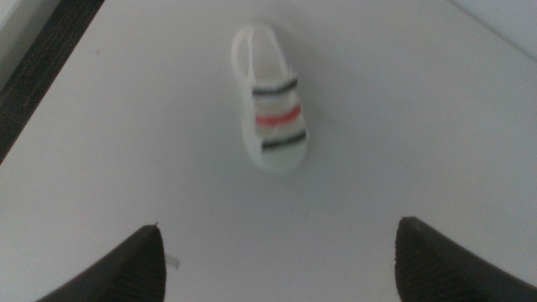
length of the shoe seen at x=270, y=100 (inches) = 5
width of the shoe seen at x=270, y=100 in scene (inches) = 2
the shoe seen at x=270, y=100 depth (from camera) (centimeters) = 34
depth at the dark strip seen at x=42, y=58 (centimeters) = 32
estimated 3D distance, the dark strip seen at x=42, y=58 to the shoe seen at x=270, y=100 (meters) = 0.20
